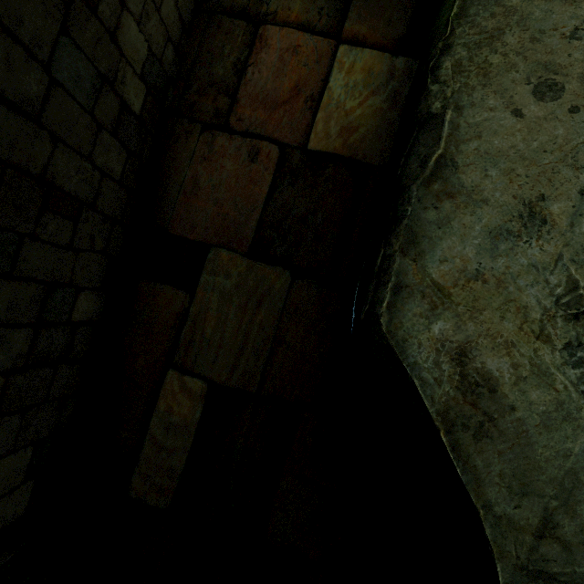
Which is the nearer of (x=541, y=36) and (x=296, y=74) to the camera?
(x=541, y=36)

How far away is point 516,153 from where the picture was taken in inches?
77.5

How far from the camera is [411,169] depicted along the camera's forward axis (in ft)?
7.19

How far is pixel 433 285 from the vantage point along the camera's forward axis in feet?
6.59

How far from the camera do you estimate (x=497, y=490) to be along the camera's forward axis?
1.81 m

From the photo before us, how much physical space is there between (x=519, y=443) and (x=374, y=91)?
3.09 metres

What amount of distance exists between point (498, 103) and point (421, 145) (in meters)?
0.56

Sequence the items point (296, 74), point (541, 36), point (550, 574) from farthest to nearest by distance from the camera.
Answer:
1. point (296, 74)
2. point (541, 36)
3. point (550, 574)

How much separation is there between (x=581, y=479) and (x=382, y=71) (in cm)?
353

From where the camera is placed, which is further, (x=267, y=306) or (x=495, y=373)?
(x=267, y=306)

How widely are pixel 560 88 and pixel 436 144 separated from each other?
849mm

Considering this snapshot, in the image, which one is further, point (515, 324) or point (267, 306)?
point (267, 306)

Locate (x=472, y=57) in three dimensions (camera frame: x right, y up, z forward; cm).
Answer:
(134, 174, 218)

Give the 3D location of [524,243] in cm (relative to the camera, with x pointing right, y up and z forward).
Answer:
(151, 32, 190)

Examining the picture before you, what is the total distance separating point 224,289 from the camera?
2.69 m

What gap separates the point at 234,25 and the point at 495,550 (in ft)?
15.7

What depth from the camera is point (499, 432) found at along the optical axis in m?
1.83

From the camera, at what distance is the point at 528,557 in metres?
1.78

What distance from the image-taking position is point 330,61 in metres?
2.85

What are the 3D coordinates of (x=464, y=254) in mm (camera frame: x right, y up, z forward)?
(1176, 257, 1985)

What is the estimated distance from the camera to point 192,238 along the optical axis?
275 centimetres

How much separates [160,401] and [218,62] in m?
3.32

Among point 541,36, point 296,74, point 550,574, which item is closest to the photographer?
point 550,574
